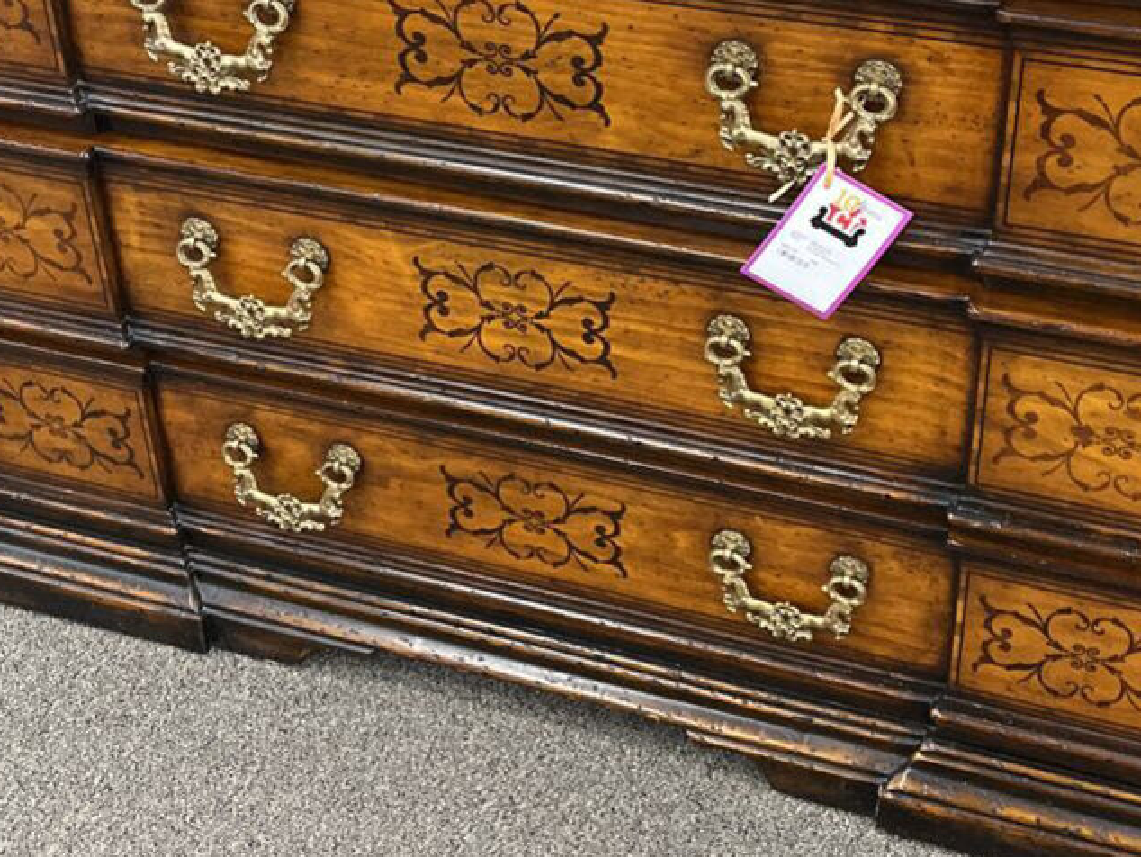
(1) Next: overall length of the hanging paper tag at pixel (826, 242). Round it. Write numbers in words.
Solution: Eleven centimetres.
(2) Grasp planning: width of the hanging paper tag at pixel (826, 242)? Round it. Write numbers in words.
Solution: Eight centimetres.
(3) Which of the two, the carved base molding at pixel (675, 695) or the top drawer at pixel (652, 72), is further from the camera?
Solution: The carved base molding.
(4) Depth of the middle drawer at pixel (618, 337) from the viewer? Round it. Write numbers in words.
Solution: Two hundred thirty-three centimetres.
